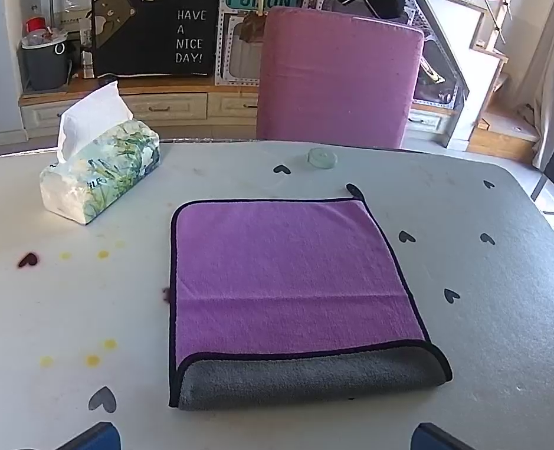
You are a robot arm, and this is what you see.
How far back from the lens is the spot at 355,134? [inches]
84.4
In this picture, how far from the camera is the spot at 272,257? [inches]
21.5
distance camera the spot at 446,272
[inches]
23.0
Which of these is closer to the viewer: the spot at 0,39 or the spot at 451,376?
spot at 451,376
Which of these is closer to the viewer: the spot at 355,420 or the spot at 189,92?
spot at 355,420
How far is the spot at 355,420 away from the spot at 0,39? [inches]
87.3
